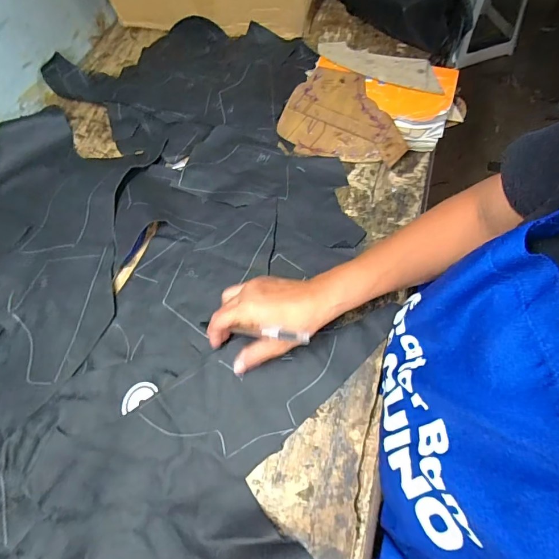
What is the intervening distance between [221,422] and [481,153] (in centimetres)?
146.7

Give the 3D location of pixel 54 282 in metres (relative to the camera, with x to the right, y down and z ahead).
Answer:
(-0.268, 0.001, 0.472)

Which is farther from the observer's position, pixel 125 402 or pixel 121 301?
pixel 121 301

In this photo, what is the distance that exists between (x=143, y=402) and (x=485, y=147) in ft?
5.018

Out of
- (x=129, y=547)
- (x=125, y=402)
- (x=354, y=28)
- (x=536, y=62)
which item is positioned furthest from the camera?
(x=536, y=62)

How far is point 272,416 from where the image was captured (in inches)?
15.78

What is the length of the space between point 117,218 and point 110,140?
0.563 feet

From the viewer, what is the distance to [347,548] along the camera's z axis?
356 millimetres

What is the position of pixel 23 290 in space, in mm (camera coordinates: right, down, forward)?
(-303, 11, 470)

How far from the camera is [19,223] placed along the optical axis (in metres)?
0.509

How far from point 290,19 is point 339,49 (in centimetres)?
12.8

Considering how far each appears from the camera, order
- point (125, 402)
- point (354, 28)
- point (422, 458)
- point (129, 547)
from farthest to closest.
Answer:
point (354, 28) > point (125, 402) > point (129, 547) > point (422, 458)

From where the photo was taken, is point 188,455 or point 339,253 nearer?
point 188,455

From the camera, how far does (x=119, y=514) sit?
1.225ft

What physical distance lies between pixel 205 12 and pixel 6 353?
58.6 cm

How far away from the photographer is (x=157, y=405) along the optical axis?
41.2 cm

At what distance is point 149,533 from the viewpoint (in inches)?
14.47

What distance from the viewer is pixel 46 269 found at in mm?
478

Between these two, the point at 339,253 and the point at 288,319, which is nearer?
the point at 288,319

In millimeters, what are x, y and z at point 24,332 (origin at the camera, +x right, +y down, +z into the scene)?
(-289, 57, 454)

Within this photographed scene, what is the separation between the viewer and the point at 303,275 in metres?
0.462

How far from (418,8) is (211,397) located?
0.636m

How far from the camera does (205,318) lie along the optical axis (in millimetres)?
442
